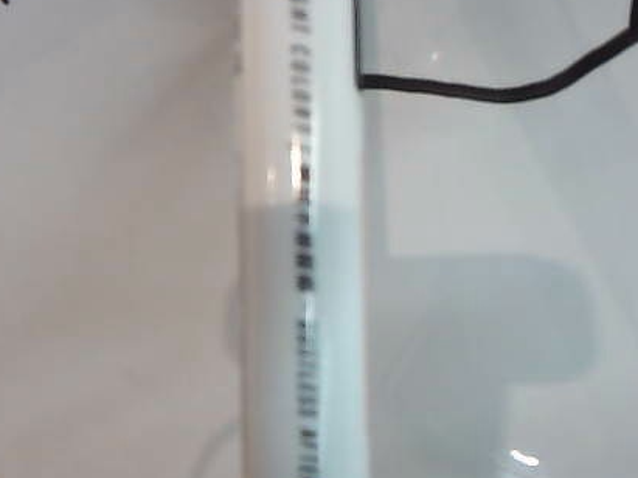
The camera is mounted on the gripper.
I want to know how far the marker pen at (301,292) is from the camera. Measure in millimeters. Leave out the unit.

76

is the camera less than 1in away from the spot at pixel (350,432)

No.

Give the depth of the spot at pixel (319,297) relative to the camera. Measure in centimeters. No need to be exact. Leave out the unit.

8

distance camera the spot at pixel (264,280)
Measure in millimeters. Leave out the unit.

76

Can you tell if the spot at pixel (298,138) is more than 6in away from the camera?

No.

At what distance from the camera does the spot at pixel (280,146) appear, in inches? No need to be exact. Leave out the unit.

3

